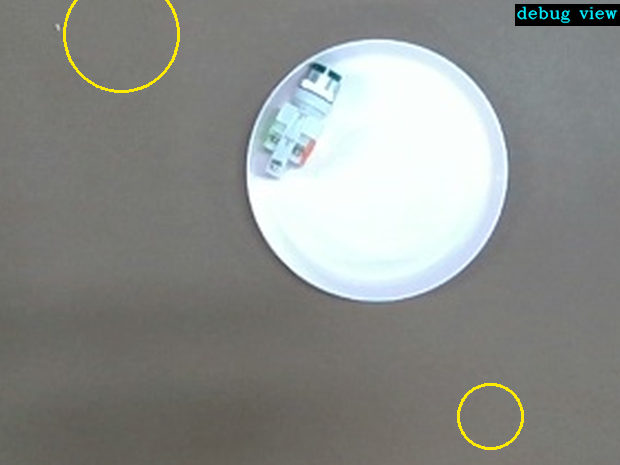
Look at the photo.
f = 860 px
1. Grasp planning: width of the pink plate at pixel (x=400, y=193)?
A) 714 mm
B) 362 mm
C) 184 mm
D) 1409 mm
C) 184 mm
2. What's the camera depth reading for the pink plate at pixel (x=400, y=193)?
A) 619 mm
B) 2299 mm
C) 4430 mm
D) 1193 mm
A) 619 mm
